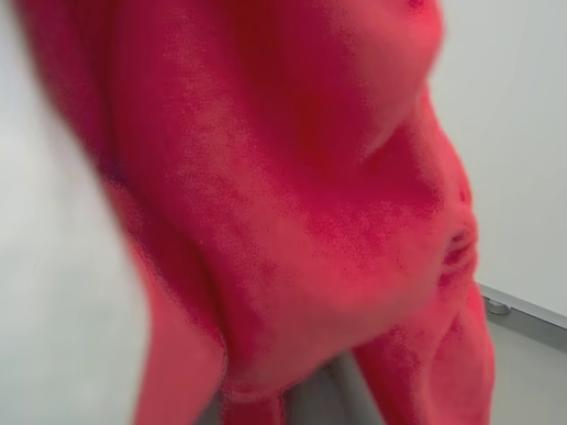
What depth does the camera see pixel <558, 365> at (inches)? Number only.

32.3

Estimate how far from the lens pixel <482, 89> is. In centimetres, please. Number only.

73.2

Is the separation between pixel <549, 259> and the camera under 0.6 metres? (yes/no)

No.

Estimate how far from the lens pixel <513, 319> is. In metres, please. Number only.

0.841

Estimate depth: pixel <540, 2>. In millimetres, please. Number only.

644

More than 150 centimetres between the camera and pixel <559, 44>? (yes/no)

No.

